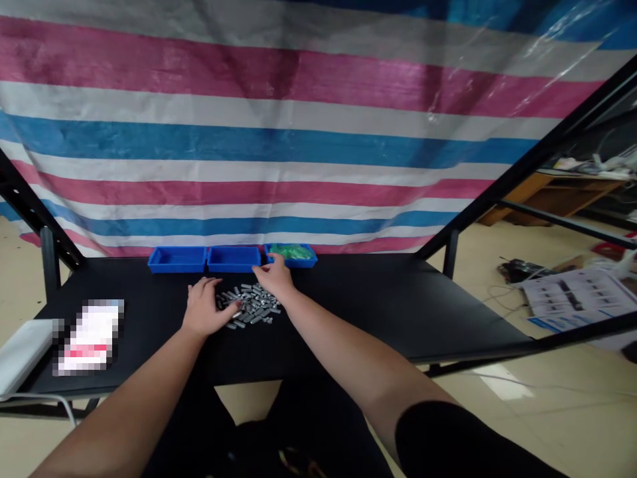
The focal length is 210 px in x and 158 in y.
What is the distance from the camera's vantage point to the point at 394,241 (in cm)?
86.7

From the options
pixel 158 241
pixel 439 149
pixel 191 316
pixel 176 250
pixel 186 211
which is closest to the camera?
pixel 191 316

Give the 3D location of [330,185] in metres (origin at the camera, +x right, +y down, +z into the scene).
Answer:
(0.022, -0.171, 0.538)

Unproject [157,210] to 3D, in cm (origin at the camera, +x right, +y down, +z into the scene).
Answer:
(-36.3, -9.0, 39.3)

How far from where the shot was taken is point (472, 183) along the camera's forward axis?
0.78 m

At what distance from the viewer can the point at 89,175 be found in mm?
276

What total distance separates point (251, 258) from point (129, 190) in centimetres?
37.1

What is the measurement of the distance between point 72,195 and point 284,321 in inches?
23.49

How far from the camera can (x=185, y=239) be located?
496 mm

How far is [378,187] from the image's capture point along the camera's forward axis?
1.950ft

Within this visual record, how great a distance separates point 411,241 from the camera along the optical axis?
898mm

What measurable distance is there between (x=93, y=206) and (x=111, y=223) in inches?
2.72

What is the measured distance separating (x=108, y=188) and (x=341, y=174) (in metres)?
0.52

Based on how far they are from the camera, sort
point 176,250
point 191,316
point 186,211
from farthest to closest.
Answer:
point 176,250
point 186,211
point 191,316

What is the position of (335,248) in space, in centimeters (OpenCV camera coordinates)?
(4.7, 4.1, 75.8)

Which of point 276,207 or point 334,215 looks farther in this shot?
point 334,215

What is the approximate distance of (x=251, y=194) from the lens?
463mm

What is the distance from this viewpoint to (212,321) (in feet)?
1.18

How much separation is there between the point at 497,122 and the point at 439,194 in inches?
9.19

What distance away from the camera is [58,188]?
11.46 inches

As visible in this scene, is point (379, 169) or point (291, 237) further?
point (291, 237)

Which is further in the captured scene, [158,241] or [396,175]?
[396,175]

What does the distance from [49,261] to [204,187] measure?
18.04 inches
